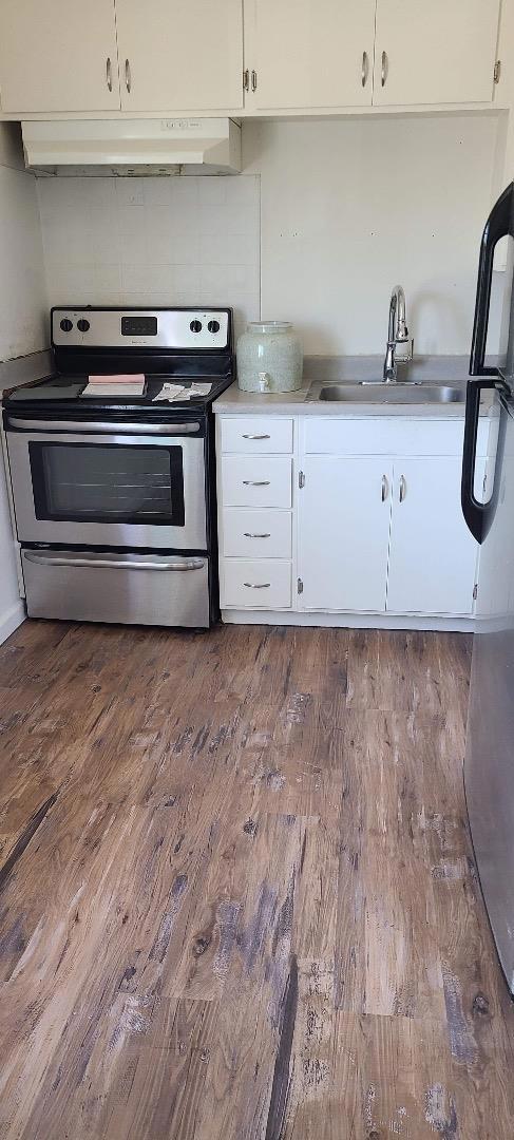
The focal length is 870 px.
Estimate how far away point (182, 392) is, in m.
3.072
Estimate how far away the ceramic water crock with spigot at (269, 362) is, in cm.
312.3
